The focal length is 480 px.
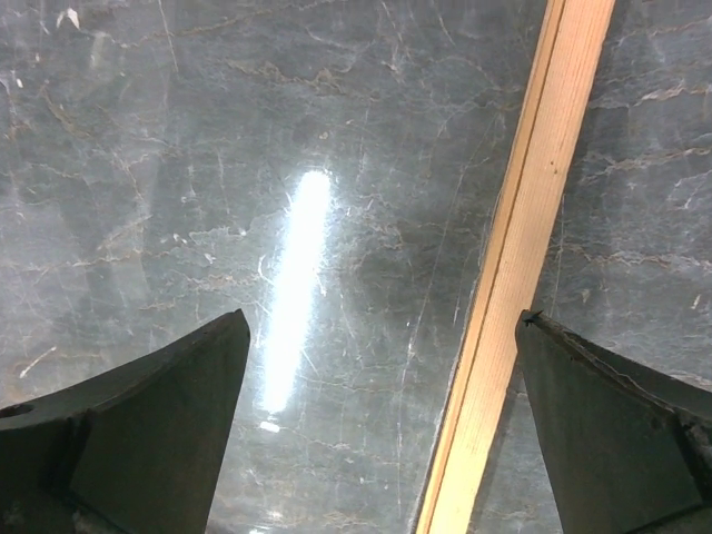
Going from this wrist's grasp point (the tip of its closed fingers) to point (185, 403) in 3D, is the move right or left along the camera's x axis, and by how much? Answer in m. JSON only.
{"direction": "left", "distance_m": 0.044}

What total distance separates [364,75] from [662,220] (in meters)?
0.124

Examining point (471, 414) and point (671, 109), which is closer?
point (671, 109)

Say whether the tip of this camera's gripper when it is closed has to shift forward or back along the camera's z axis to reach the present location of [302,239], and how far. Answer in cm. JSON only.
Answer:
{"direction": "forward", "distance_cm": 5.9}

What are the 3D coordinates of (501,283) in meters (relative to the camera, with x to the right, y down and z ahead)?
(0.055, 0.006, 0.179)

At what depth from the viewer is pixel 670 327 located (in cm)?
17.6

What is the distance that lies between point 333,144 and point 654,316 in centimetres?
14.3

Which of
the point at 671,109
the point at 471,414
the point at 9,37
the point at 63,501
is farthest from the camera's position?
the point at 9,37

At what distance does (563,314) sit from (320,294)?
3.97 inches

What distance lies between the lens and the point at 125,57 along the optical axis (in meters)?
0.211

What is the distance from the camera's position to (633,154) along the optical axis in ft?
0.547

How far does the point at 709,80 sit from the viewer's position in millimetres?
156

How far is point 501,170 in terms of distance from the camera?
0.180m

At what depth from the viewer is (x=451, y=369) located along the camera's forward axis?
20.3 cm

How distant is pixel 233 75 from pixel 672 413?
7.56 inches

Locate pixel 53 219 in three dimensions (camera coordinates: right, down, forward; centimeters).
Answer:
(-14.5, -2.3, 24.0)

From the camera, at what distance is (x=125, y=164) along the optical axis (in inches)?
8.77

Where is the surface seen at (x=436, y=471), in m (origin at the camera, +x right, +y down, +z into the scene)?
(0.036, 0.089, 0.207)

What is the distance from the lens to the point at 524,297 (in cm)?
17.9

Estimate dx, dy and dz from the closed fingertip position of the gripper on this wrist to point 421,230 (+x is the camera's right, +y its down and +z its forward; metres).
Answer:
(0.019, -0.032, 0.044)

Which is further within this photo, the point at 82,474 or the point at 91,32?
the point at 91,32

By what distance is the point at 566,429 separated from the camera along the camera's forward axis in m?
0.107

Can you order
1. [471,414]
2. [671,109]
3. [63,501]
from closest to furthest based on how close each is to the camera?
[63,501], [671,109], [471,414]

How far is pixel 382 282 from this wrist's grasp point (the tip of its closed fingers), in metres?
0.055

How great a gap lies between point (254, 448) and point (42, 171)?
167 millimetres

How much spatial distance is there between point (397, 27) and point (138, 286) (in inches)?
6.50
